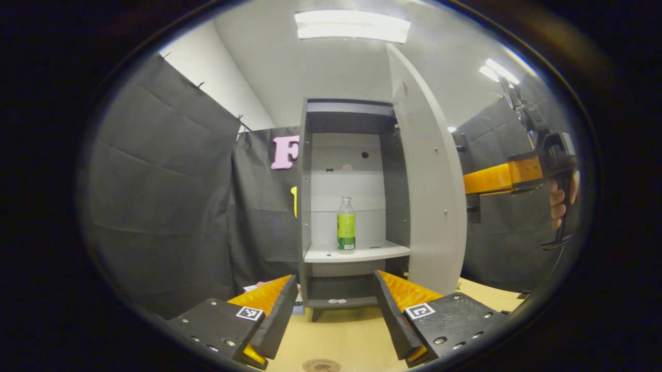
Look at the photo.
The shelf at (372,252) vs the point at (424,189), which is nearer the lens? point at (424,189)
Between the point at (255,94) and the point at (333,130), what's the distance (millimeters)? 2419
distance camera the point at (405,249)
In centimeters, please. 49.5
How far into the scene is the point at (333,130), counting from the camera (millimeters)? 846
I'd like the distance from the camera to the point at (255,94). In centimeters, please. 222.0
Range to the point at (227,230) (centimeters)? 104.3
